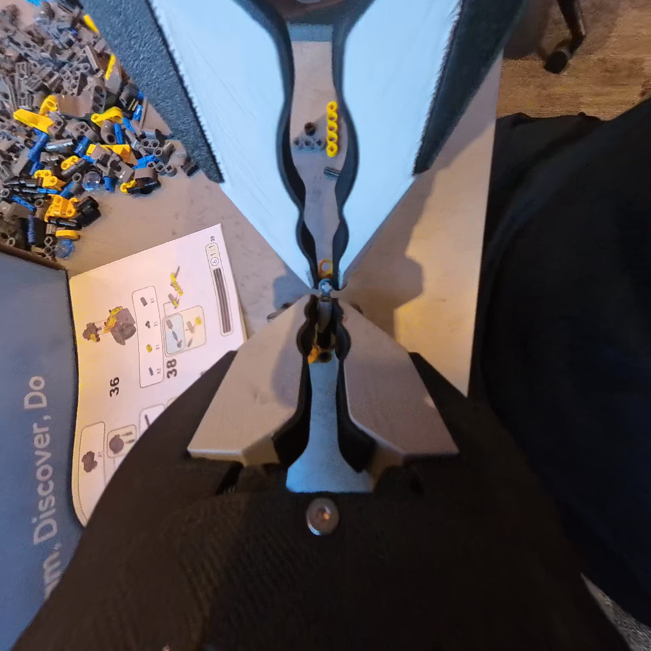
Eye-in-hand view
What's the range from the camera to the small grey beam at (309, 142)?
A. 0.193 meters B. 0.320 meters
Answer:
A
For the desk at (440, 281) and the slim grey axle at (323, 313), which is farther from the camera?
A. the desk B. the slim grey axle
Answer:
A
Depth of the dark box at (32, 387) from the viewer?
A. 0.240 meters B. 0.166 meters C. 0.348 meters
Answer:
B
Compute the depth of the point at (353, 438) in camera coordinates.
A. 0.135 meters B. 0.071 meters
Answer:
B
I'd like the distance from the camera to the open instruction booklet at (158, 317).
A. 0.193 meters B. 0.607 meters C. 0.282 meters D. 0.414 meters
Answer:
A
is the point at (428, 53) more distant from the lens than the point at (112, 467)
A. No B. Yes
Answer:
A
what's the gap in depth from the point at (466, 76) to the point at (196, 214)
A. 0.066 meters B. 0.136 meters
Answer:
B
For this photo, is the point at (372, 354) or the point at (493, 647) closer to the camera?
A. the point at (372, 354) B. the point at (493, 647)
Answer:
B
